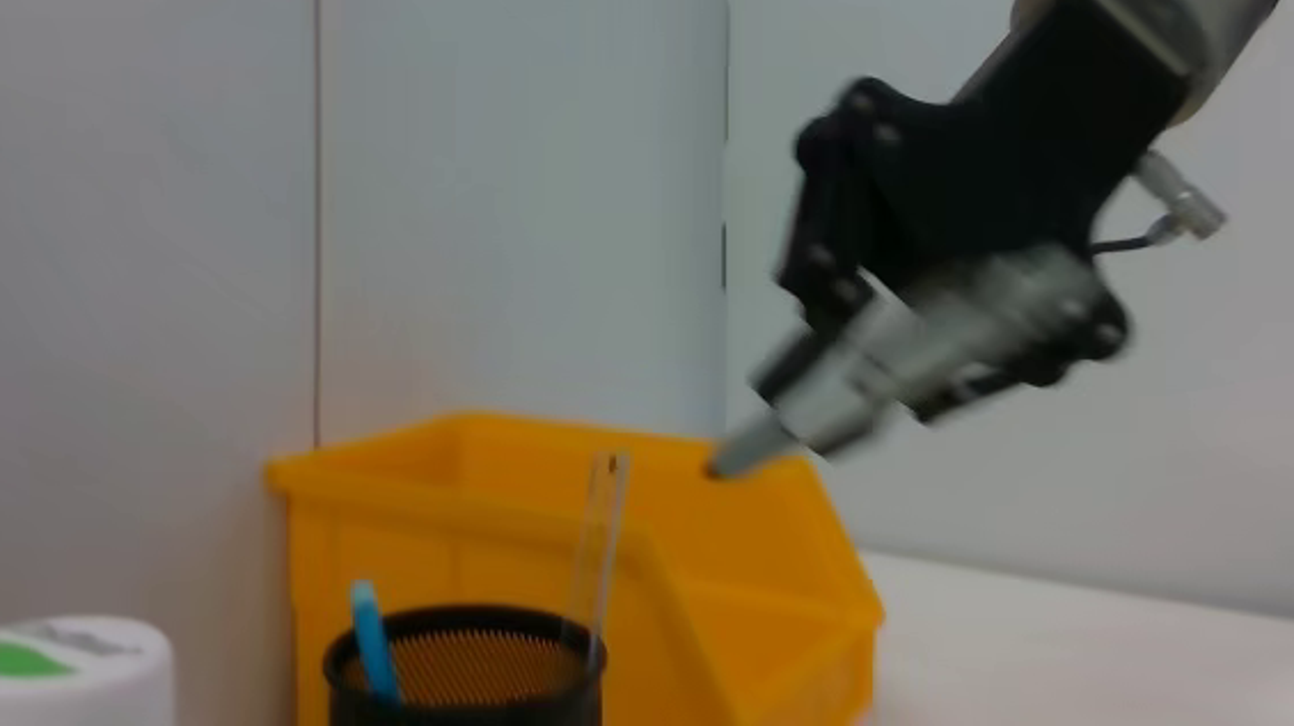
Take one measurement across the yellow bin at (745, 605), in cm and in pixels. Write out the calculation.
True size ≈ 23.3 cm
Edges: (292, 570), (862, 570)
Apparent size = 862 - 292 = 570 px
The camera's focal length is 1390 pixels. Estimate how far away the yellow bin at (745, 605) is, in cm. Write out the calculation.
Distance from the camera = focal length * true size / apparent size = 1390 * 23.3 / 570 = 56.8 cm
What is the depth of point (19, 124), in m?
0.471
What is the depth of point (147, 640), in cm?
19.8
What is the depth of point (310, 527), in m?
0.567
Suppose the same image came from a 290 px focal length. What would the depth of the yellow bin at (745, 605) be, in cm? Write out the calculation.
Distance from the camera = focal length * true size / apparent size = 290 * 23.3 / 570 = 11.9 cm
